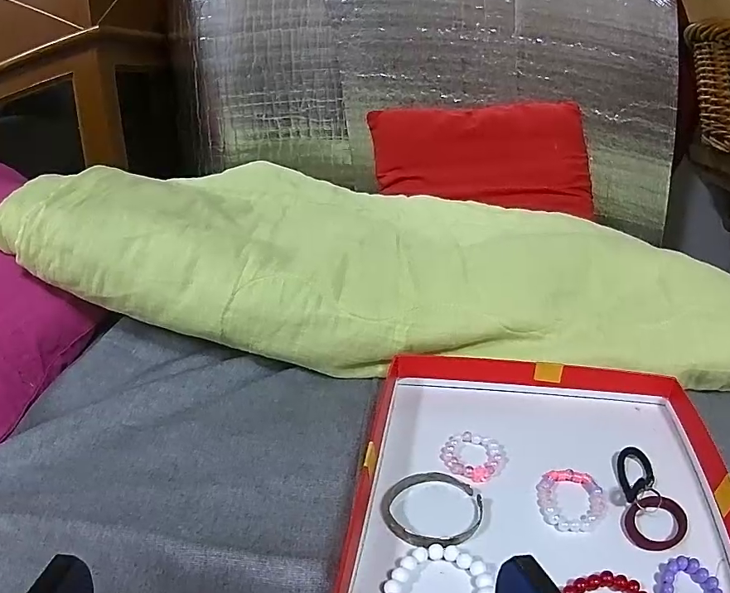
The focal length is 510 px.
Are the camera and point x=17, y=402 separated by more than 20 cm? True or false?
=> True
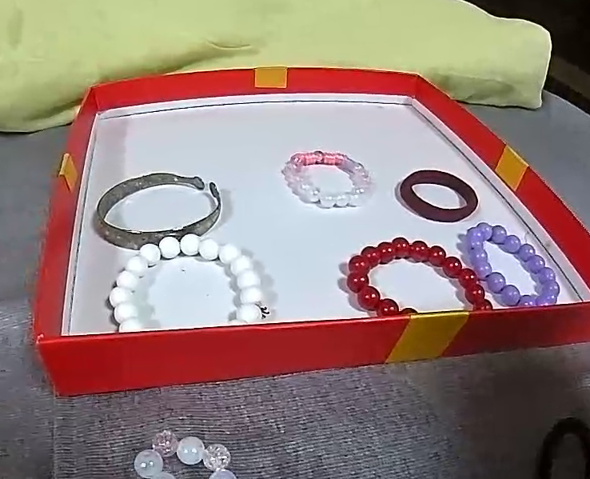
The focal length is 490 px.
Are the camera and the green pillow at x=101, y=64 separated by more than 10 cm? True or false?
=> True
